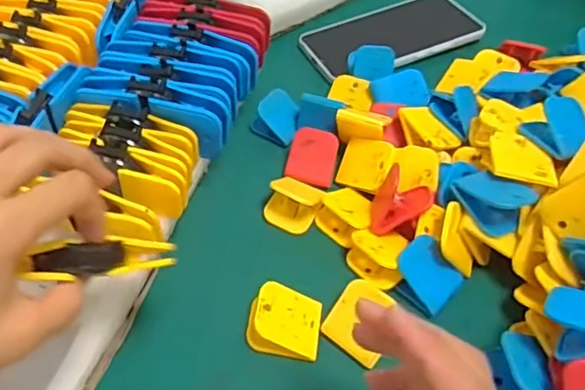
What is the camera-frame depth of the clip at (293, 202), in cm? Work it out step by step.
Edges: (269, 183), (322, 204)
Actual span across the view ≈ 4.1 cm
Apparent span = √((322 − 269)² + (204 − 183)²) = 57 px
Focal length ≈ 560 px
Depth = focal length × actual span ÷ apparent span = 560 × 4.1 ÷ 57 = 40.3 cm
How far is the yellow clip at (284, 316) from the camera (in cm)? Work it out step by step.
Edges: (249, 312), (320, 325)
Actual span across the view ≈ 4.4 cm
Apparent span = √((320 − 249)² + (325 − 312)²) = 72 px
Depth = focal length × actual span ÷ apparent span = 560 × 4.4 ÷ 72 = 34.2 cm
